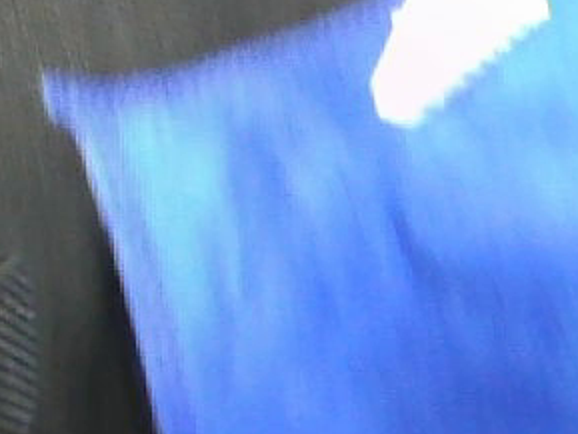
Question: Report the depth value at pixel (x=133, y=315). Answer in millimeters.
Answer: 173 mm.

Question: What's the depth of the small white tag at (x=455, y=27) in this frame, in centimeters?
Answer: 17.9 cm.

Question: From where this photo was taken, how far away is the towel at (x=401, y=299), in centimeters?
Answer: 16.6 cm.

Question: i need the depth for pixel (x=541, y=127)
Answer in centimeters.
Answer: 17.1 cm.

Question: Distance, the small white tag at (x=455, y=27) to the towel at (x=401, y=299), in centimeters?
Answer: 5.1 cm.

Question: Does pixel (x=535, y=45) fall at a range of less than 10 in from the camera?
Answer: Yes.

